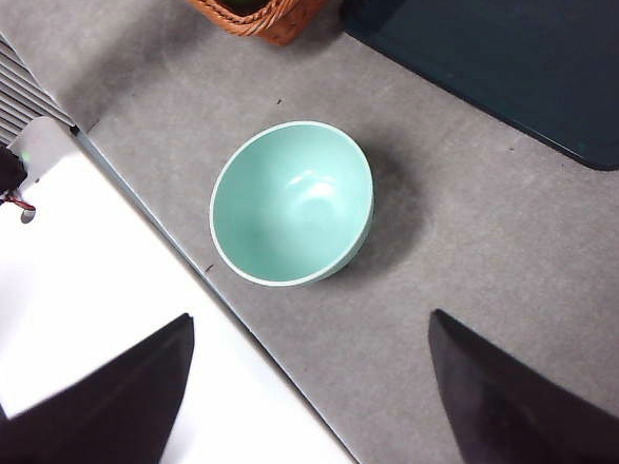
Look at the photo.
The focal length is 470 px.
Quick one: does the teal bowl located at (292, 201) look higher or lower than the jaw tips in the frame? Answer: Higher.
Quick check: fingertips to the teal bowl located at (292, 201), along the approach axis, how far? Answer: 25.4 centimetres.
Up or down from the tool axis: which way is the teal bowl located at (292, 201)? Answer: Down.
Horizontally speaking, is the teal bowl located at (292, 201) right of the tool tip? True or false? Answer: False.
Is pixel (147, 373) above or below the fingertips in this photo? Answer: Below.
